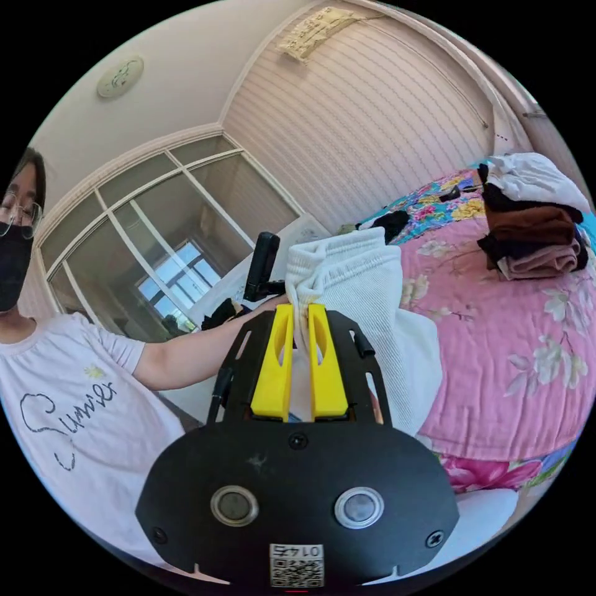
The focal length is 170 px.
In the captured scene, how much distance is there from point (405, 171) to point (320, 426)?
225.0cm

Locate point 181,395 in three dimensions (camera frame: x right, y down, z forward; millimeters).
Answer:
(-1161, 933, 1388)

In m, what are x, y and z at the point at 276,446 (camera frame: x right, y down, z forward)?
(-0.006, 0.044, 0.043)

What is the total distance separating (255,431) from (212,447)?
1.6cm

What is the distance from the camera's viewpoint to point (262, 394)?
0.210 ft

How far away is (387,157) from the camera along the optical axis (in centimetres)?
130.1

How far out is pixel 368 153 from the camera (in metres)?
1.365

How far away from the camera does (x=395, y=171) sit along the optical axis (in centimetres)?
137.7

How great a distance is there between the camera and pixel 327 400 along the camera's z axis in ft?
0.202

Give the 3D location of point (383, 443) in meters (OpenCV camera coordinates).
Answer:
(0.028, 0.045, 0.041)

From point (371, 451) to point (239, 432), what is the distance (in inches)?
1.67

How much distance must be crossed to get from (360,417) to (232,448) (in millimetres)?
46

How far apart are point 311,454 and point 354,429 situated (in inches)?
0.62

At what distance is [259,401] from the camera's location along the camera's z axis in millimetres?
61

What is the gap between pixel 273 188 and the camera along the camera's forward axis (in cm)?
204.4

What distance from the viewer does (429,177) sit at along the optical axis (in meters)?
1.221

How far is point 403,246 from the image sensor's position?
839 mm
